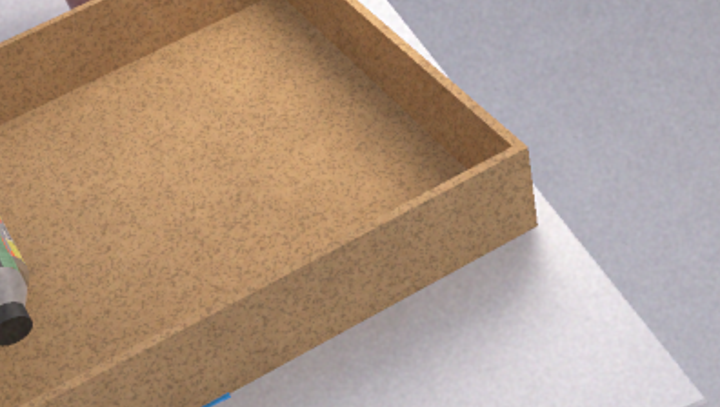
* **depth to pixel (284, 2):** 47.9 in
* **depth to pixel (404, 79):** 41.0 in
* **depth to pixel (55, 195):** 42.3 in
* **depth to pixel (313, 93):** 43.8 in
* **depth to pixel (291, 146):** 42.1 in
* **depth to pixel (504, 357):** 34.8 in
